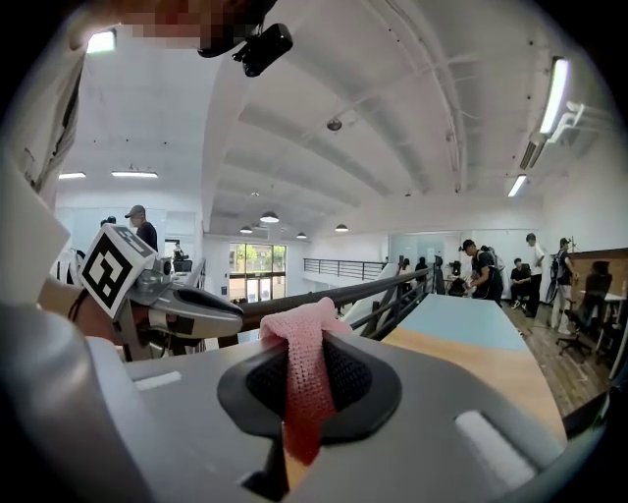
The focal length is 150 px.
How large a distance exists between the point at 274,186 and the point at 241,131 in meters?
2.35

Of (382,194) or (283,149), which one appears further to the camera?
(382,194)

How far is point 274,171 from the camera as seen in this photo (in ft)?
13.02

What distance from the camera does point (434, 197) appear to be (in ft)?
13.68

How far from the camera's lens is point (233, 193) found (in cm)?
468.6

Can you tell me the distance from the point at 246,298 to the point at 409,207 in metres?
8.42

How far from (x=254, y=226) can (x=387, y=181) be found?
19.130 ft

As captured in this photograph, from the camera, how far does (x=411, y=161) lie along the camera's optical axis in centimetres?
301.5

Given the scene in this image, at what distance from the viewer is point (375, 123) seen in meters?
2.08

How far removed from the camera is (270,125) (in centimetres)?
233.7

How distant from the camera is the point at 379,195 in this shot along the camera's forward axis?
18.086 feet

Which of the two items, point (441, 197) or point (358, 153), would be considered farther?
point (441, 197)

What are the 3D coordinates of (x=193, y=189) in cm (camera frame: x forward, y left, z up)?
(360.2, 363.8, 200.2)

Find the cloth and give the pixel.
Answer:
(306, 378)

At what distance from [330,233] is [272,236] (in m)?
2.86

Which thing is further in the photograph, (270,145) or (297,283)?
(297,283)

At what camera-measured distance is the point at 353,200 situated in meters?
5.95

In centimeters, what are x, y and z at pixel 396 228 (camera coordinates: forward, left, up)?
(529.8, -325.6, 102.4)
